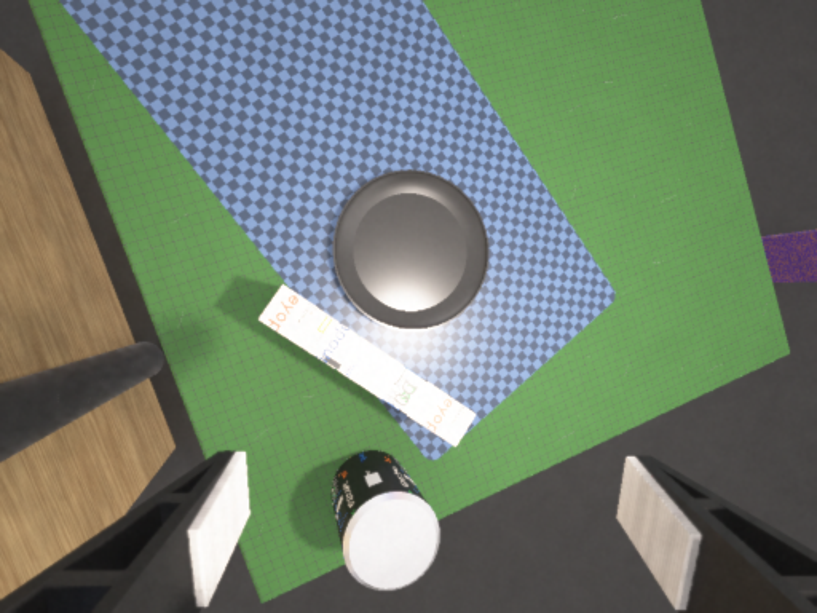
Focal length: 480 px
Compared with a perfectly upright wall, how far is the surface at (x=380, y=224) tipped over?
Approximately 90 deg
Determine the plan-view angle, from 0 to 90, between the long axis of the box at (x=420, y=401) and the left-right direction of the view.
Approximately 35 deg
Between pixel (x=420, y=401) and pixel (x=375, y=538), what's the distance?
Approximately 10.4 centimeters
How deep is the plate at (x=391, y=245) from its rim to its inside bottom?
Approximately 1.0 centimeters
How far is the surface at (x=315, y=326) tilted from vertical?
Approximately 90 deg
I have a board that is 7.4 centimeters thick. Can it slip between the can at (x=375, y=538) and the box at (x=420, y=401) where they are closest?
No
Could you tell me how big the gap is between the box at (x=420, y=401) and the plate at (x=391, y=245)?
Approximately 2.0 centimeters
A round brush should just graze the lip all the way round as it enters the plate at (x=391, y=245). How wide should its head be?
Approximately 15.0 centimeters
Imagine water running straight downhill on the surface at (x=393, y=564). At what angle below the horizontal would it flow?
Approximately 0 deg
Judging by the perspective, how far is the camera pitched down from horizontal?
Approximately 76 deg
